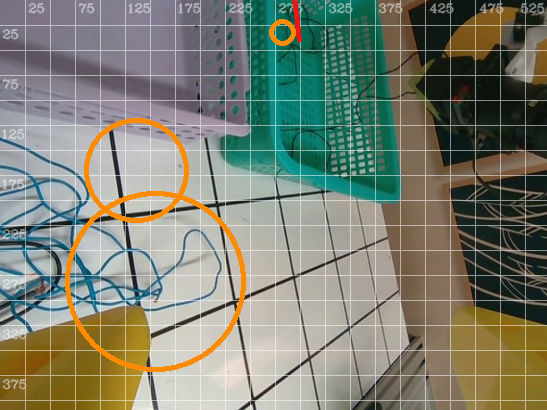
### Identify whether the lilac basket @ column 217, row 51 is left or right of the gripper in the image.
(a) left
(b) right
a

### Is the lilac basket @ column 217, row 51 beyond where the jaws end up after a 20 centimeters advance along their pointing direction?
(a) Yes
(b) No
a

